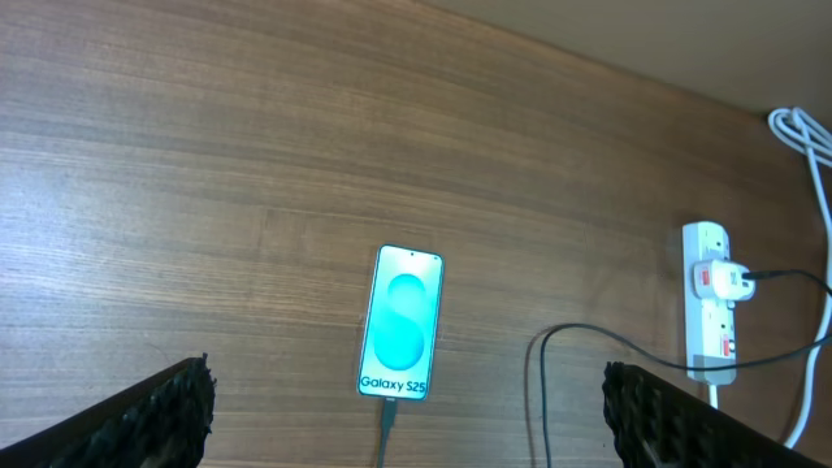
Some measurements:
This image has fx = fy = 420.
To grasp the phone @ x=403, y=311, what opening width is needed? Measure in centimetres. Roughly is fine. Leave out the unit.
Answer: 7
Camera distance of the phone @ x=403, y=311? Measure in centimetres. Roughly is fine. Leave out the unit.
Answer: 42
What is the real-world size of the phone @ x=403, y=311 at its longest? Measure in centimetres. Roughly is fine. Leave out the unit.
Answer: 14
